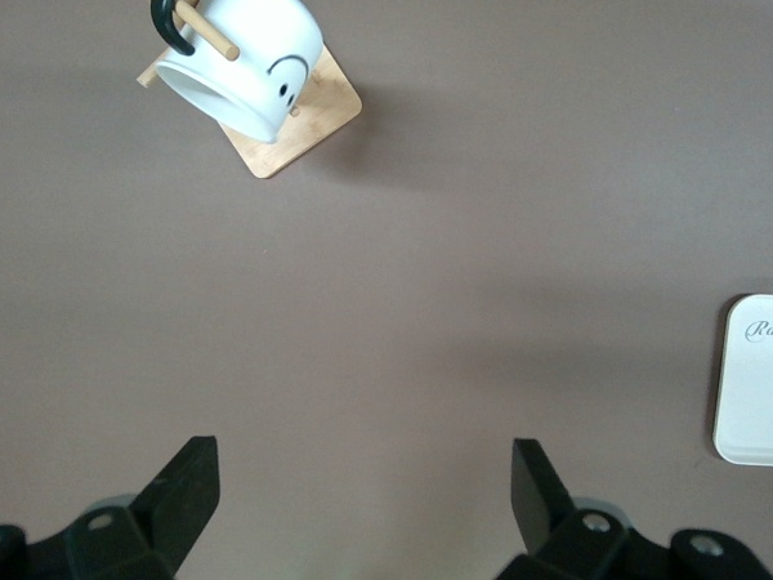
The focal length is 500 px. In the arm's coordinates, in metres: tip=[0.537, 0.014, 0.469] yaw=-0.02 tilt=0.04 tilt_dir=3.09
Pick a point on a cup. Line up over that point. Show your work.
Cup: at (248, 93)
Where the gripper would land: (406, 292)
Offset right in the image ≈ -0.094 m
Offset up in the image ≈ 0.172 m
Image right, in the arm's axes = (cos(yaw), sin(yaw)) = (cos(-0.02), sin(-0.02)) = (1.000, -0.020)
Image up, in the arm's axes = (-sin(yaw), cos(yaw)) = (0.020, 1.000)
Move = offset right × image right + offset up × image up = -0.094 × (1.000, -0.020) + 0.172 × (0.020, 1.000) = (-0.091, 0.174) m
New position = tip + move = (0.537, 0.014) + (-0.091, 0.174) = (0.446, 0.188) m
Length of the move = √((-0.091)² + 0.174²) = 0.196 m
Lined up before moving (within 0.02 m)? 0.196 ≥ 0.02, so no
